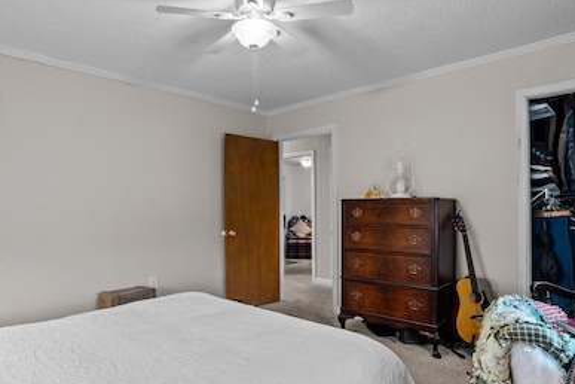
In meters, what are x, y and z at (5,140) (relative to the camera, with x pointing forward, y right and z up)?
(2.90, -2.21, 0.40)

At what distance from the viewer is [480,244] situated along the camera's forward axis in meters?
3.51

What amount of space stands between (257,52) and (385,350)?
2443 millimetres

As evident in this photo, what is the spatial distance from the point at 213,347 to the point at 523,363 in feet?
4.37

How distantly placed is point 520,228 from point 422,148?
106 cm

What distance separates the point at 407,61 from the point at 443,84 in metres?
0.44

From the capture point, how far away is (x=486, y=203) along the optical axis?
3490 millimetres

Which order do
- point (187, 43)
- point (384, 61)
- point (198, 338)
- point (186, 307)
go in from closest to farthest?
point (198, 338) → point (186, 307) → point (187, 43) → point (384, 61)

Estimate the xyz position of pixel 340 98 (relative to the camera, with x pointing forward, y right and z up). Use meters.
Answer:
(4.41, 0.55, 1.00)

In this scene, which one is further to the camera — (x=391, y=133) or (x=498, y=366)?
(x=391, y=133)

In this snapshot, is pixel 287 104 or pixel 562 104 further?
pixel 287 104

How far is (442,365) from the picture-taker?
10.2 feet

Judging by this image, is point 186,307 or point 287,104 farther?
point 287,104

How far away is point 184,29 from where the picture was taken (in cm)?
273

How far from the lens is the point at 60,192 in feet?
10.5

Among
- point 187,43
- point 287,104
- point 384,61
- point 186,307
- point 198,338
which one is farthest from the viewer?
point 287,104

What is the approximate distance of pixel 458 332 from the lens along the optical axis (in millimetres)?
3333

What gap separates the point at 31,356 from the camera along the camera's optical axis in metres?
1.49

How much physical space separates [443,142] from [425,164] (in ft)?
0.82

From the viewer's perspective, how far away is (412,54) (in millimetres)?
3357

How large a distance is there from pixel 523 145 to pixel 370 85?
1.49 metres

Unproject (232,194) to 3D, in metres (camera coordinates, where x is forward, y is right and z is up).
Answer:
(4.48, -0.65, -0.03)

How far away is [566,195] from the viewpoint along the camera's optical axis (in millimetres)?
3571
